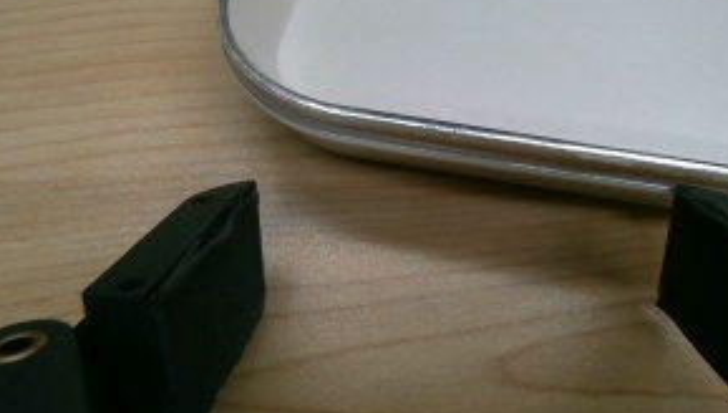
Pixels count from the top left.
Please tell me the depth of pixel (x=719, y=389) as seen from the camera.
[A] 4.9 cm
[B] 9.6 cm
B
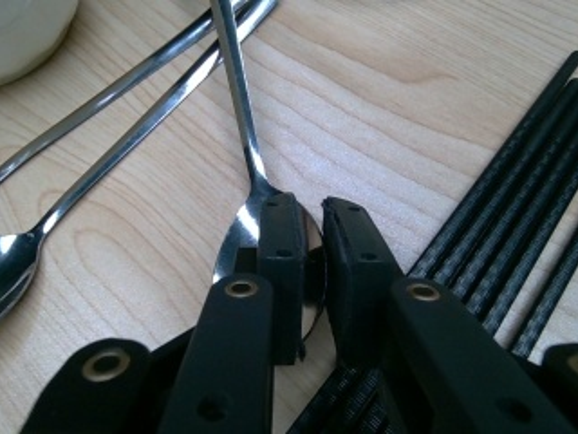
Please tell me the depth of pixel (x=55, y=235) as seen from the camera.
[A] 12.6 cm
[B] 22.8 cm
A
